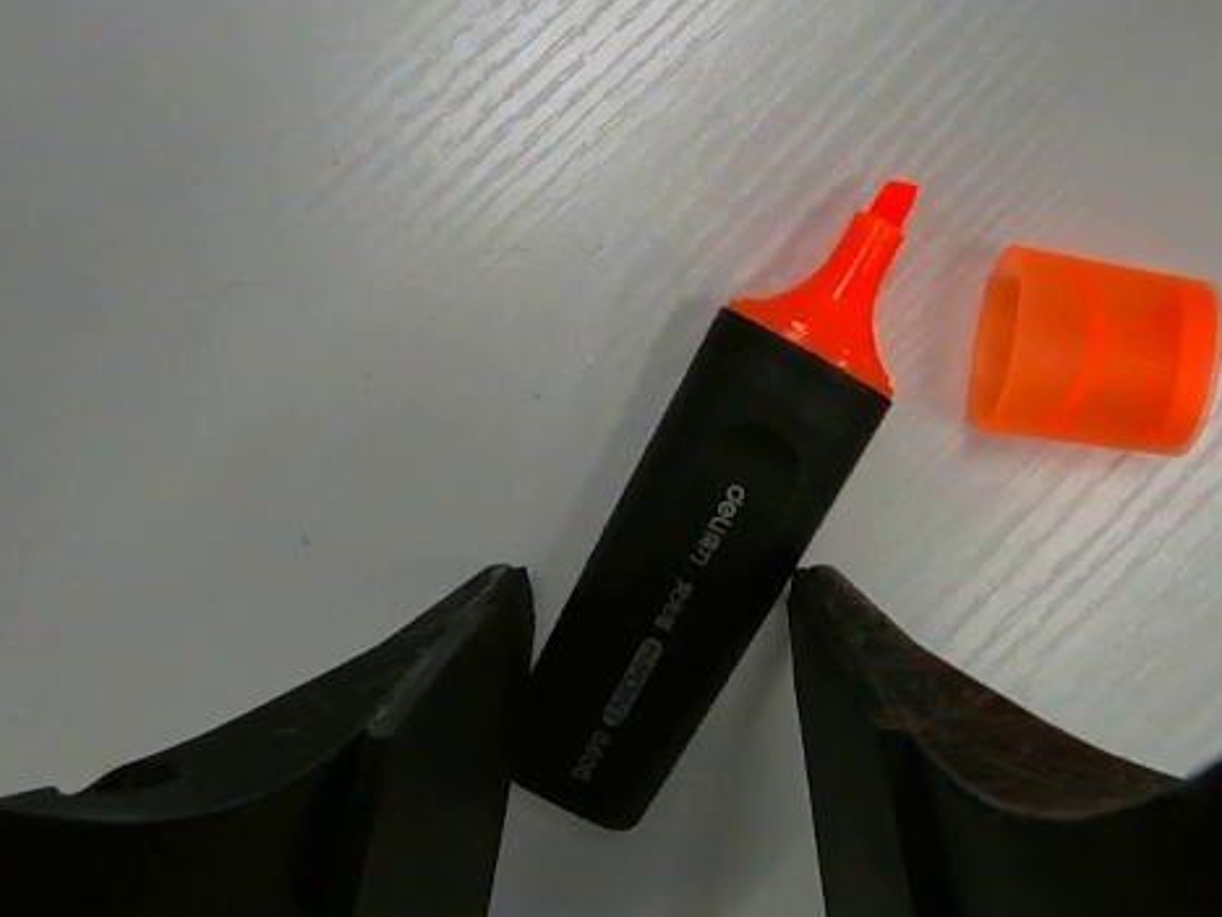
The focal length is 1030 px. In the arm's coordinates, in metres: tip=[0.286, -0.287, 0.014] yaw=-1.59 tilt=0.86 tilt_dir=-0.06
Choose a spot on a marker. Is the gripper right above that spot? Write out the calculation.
Marker: pixel (776, 411)
Going straight down, the gripper lands at: (654, 583)
Error right in the picture ≈ 0.016 m
Error up in the picture ≈ 0.024 m
Picture right, in the arm's axes = (cos(yaw), sin(yaw)) = (cos(-1.59), sin(-1.59)) = (-0.019, -1.000)
Picture up, in the arm's axes = (-sin(yaw), cos(yaw)) = (1.000, -0.019)
Move = error right * picture right + error up * picture up = 0.016 * (-0.019, -1.000) + 0.024 * (1.000, -0.019) = (0.024, -0.016) m
New position = tip + move = (0.286, -0.287) + (0.024, -0.016) = (0.310, -0.303) m
Distance to move = sqrt(0.024^2 + (-0.016)^2) = 0.029 m
Lined up (within 0.02 m)? 0.029 >= 0.02, so no
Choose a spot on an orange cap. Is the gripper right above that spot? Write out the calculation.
Orange cap: pixel (1095, 351)
Going straight down, the gripper lands at: (654, 583)
Error right in the picture ≈ 0.061 m
Error up in the picture ≈ 0.033 m
Picture right, in the arm's axes = (cos(yaw), sin(yaw)) = (cos(-1.59), sin(-1.59)) = (-0.019, -1.000)
Picture up, in the arm's axes = (-sin(yaw), cos(yaw)) = (1.000, -0.019)
Move = error right * picture right + error up * picture up = 0.061 * (-0.019, -1.000) + 0.033 * (1.000, -0.019) = (0.032, -0.062) m
New position = tip + move = (0.286, -0.287) + (0.032, -0.062) = (0.318, -0.349) m
Distance to move = sqrt(0.032^2 + (-0.062)^2) = 0.070 m
Lined up (within 0.02 m)? 0.070 >= 0.02, so no
